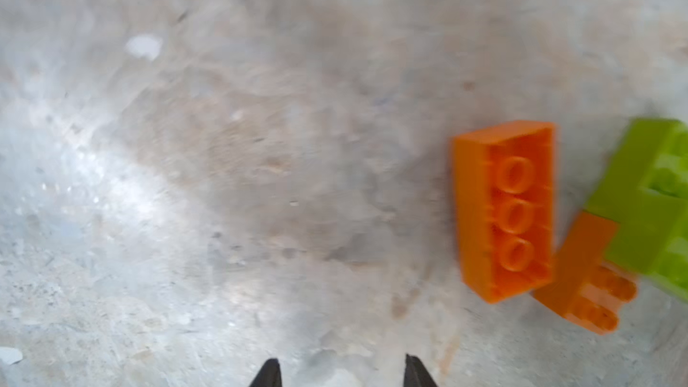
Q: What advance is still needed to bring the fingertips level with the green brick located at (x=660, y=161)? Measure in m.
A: 0.072 m.
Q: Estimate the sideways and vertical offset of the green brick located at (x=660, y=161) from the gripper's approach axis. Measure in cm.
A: 14.3 cm right, 3.3 cm up.
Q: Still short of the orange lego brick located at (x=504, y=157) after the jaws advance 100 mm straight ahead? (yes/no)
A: No.
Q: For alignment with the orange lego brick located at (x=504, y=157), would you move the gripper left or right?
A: Right.
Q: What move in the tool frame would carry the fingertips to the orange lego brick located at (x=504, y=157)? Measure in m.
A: 0.061 m right, 0.043 m up, 0.051 m forward.
